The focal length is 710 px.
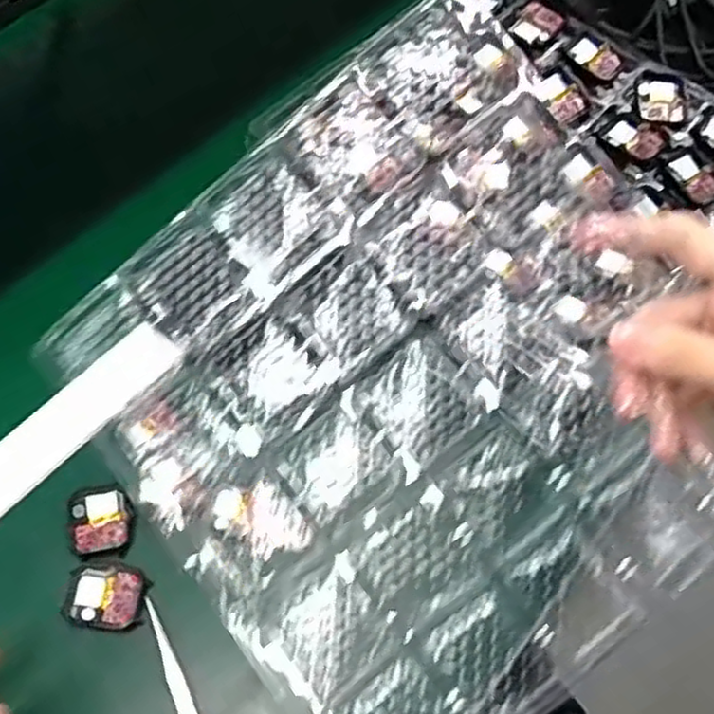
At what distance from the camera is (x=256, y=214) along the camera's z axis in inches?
13.82

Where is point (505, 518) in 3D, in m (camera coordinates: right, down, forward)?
(0.068, 0.074, 0.322)

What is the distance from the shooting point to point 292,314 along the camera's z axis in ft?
1.15

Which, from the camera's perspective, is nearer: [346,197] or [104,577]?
[346,197]

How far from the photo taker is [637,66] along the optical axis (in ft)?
1.79

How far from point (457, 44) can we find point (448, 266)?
10.2cm

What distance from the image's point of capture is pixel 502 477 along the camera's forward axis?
0.32 meters

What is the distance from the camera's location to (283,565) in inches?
12.75

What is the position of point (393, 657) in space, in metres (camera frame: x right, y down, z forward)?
(0.017, 0.137, 0.316)

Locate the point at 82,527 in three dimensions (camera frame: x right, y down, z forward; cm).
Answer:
(-17.1, 10.6, 43.2)

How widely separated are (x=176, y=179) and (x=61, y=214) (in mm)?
316

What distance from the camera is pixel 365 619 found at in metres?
0.32

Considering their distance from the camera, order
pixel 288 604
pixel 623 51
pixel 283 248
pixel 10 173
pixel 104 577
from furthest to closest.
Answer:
pixel 10 173
pixel 623 51
pixel 104 577
pixel 283 248
pixel 288 604

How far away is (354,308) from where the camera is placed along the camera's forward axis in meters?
0.35

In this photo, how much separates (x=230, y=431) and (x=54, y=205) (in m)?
0.65

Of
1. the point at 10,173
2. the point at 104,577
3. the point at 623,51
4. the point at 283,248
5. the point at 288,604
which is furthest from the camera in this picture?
the point at 10,173

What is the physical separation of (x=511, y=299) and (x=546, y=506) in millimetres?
98

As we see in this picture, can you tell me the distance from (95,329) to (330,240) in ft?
0.41

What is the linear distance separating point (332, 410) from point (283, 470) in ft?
0.12

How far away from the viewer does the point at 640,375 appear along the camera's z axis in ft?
1.10

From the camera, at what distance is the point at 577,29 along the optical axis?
56.6 centimetres

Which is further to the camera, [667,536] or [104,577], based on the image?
[104,577]

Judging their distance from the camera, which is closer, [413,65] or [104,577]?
[413,65]
